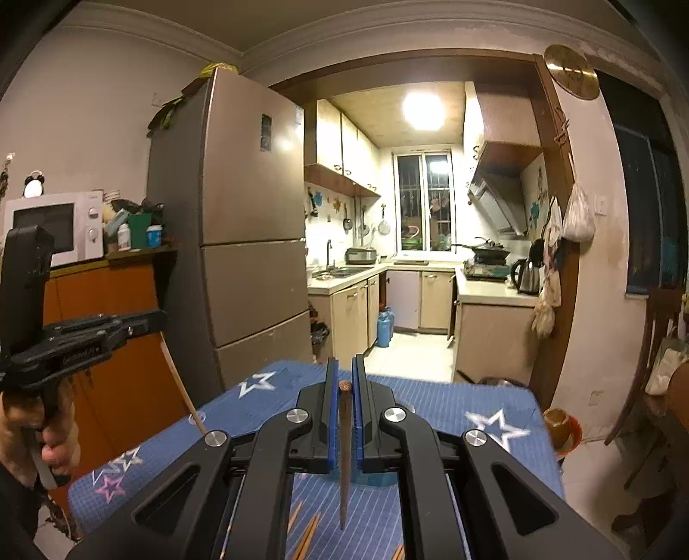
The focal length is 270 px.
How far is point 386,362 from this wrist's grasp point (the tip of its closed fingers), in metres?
2.34

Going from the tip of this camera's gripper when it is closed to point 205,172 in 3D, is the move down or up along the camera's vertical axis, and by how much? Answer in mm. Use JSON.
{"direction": "up", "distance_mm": 432}

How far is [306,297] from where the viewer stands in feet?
4.22

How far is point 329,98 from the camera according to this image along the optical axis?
5.861 ft

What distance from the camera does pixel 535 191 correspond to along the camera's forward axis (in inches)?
52.61

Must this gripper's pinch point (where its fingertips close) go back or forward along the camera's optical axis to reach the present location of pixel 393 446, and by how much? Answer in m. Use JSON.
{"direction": "back", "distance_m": 0.062}

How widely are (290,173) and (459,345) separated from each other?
4.217 ft

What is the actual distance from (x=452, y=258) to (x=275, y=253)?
105.29 inches

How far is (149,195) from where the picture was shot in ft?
3.21

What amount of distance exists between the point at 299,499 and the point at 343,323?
1.59 meters

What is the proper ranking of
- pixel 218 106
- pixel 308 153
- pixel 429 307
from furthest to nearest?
1. pixel 429 307
2. pixel 308 153
3. pixel 218 106

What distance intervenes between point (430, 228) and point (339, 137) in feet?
5.87

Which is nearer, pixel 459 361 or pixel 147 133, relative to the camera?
pixel 147 133

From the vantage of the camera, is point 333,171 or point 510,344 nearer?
point 510,344

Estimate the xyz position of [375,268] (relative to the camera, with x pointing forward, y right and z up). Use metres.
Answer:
(2.739, 0.330, 0.259)

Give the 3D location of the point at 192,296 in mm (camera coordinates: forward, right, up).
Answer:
(849, -542, -11)

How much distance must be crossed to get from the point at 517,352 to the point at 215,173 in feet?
5.62

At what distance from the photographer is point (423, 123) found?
7.423 feet

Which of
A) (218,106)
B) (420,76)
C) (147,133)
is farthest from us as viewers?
(420,76)

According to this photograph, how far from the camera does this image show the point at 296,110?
3.463 feet

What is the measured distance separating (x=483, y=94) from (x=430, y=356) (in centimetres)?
221.6

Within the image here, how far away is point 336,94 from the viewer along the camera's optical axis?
4.503ft

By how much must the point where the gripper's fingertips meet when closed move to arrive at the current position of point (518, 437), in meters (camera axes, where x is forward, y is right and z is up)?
(0.259, 0.348, -0.250)

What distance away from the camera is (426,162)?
10.024 ft

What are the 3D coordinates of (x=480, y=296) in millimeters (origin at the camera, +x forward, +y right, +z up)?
(1331, 758, -16)

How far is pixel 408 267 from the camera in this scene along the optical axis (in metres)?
2.89

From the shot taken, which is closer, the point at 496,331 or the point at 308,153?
the point at 496,331
